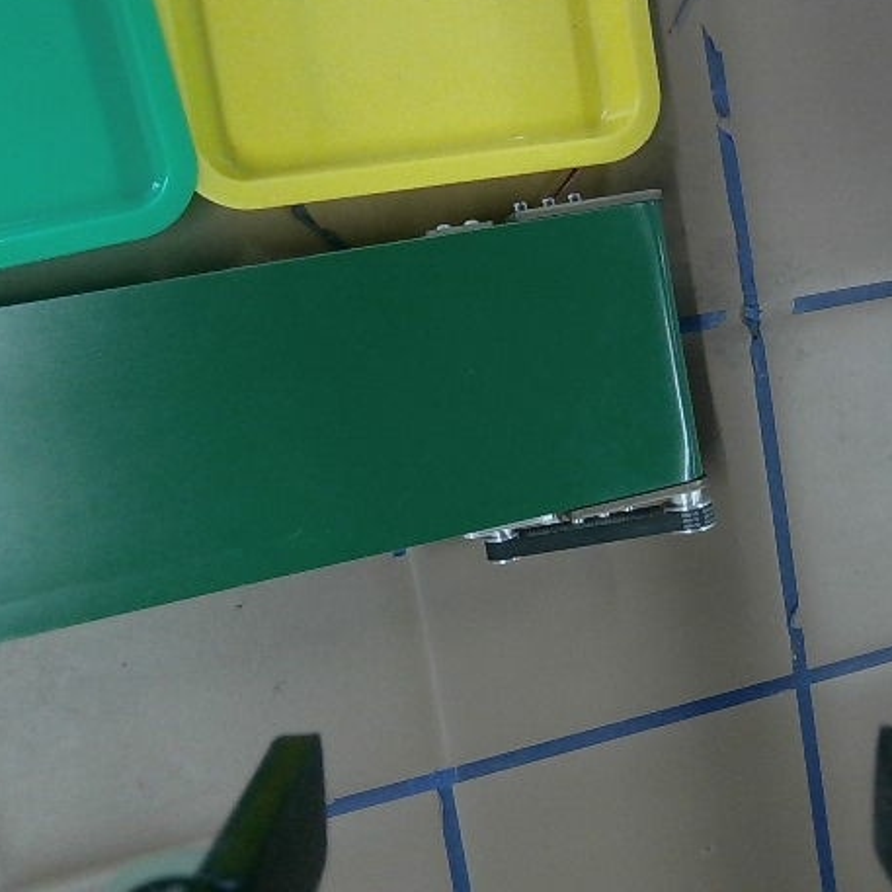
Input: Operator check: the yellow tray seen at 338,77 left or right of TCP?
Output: Left.
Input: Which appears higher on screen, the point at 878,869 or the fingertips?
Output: The fingertips.
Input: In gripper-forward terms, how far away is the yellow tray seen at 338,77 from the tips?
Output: 13.9 inches.
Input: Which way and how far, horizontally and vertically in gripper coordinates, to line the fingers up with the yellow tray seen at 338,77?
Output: Left 4.6 inches and up 8.5 inches.
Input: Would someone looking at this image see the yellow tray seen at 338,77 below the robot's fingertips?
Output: No.
